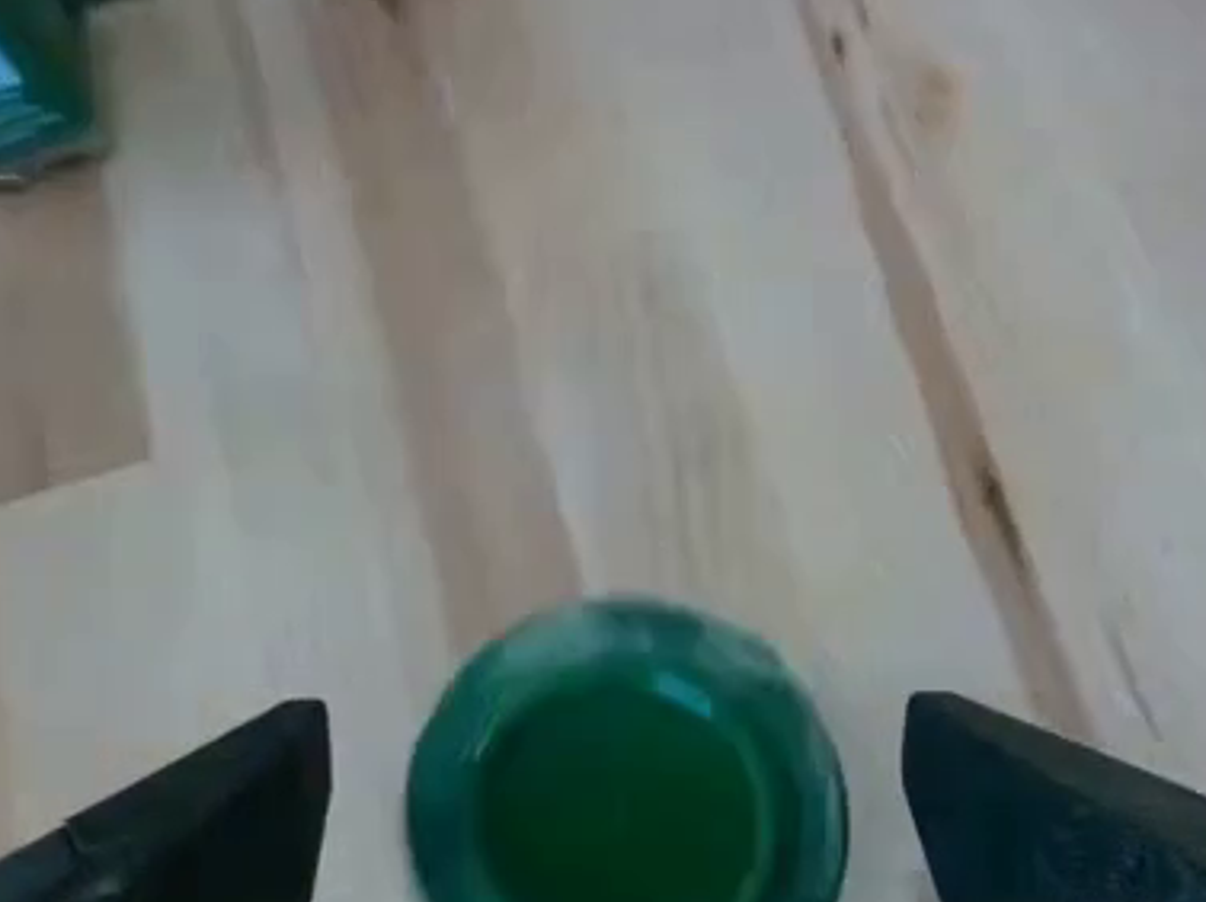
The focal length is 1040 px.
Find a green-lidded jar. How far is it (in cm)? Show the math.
Location: (622, 778)
Edge pixels: (407, 820), (846, 820)
Size in pixels = 846 - 407 = 439 px
Real size ≈ 4.5 cm
Distance = focal length × real size / size in pixels = 1040 × 4.5 / 439 = 10.7 cm
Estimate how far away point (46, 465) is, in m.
0.238
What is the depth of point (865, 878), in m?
0.195
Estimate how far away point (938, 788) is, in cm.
9.8
